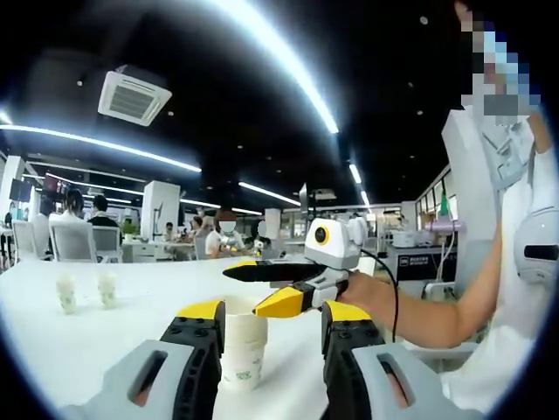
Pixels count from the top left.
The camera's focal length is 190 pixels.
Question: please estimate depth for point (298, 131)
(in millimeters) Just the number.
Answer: 2953

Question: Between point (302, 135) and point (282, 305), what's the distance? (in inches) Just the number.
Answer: 130.9

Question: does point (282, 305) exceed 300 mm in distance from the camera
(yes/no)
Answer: No

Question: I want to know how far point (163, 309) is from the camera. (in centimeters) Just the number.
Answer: 37.5

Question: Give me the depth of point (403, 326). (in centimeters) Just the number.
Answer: 23.1

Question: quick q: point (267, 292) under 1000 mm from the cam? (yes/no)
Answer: Yes

